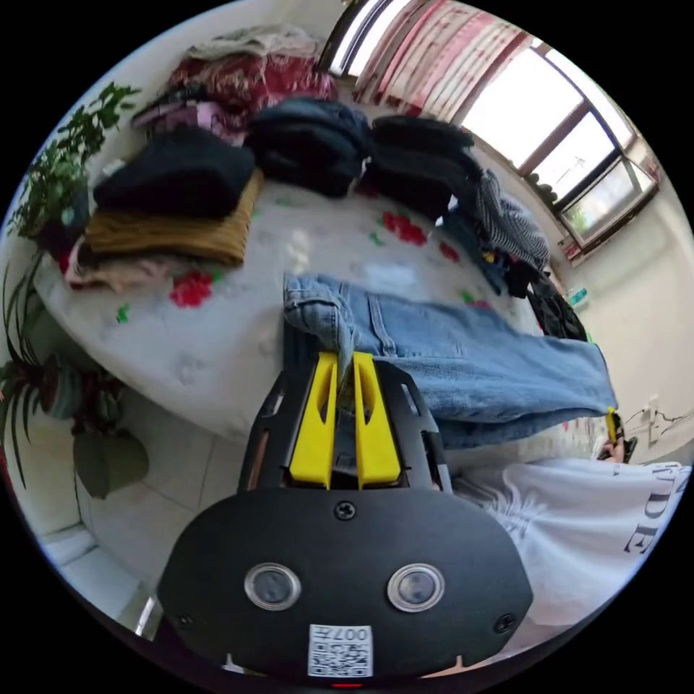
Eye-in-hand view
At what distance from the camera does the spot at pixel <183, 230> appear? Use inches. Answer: 8 in
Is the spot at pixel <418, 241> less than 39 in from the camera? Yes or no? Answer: yes
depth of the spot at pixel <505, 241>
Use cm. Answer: 42 cm
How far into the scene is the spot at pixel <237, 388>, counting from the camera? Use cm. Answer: 23 cm
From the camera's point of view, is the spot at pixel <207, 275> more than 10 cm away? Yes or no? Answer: yes
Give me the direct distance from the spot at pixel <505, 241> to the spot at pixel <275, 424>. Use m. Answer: 0.68 m
